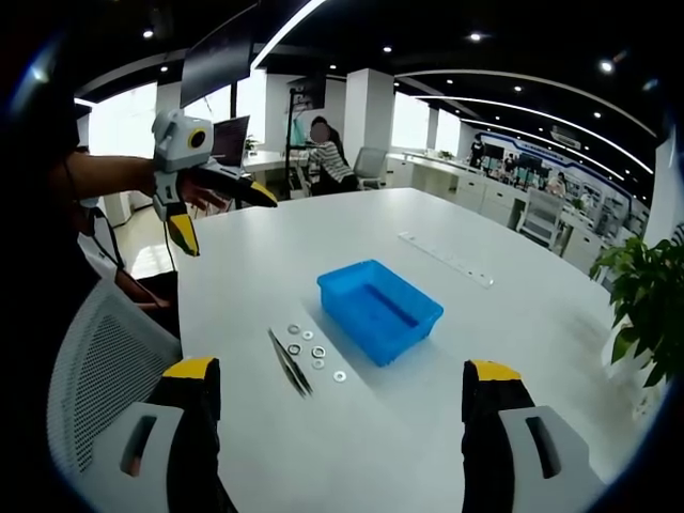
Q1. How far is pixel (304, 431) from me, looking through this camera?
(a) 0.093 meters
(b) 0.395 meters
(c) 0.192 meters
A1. c

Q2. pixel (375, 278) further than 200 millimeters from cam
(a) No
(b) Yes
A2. b

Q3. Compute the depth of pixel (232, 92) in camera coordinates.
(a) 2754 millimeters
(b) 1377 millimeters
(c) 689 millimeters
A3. c

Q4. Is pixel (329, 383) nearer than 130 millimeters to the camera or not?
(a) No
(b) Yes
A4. a

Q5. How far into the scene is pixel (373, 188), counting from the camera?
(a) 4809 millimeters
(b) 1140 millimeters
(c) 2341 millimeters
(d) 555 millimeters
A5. c

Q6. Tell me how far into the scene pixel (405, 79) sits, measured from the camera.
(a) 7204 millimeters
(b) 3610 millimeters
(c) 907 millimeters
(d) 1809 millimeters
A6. b

